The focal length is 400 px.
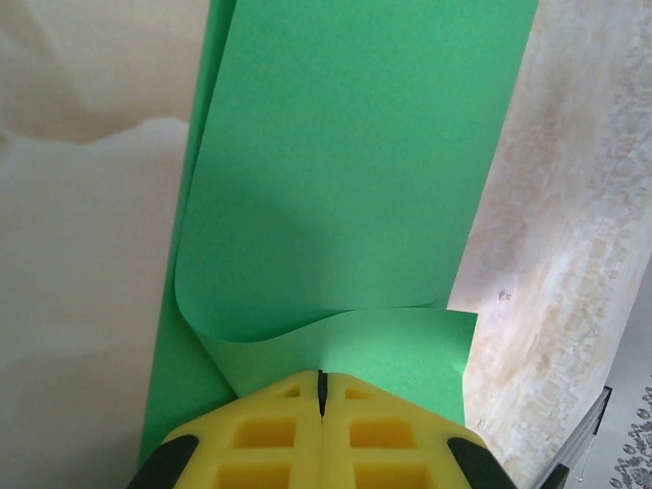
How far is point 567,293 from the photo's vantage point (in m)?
0.24

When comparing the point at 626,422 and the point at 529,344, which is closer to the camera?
the point at 529,344

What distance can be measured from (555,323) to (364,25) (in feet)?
0.76

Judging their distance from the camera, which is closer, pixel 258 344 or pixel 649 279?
pixel 258 344

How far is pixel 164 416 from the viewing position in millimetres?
70

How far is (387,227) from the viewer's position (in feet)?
0.32

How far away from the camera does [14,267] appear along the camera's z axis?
0.05 m

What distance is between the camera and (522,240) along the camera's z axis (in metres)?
0.16

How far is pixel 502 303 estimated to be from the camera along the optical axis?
6.65 inches

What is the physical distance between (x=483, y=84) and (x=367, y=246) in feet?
0.19

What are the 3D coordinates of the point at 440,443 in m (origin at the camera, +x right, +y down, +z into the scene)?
(0.019, 0.030, 0.062)

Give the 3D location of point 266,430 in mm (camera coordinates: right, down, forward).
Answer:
(-10, 33, 72)

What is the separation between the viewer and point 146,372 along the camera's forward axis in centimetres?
6.5

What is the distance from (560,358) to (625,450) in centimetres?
44.8

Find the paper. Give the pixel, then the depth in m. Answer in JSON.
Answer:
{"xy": [346, 153], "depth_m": 0.083}

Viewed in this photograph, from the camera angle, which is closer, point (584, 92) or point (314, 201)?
point (314, 201)

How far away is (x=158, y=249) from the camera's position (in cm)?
6.0

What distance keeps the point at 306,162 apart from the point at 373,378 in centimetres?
6.4
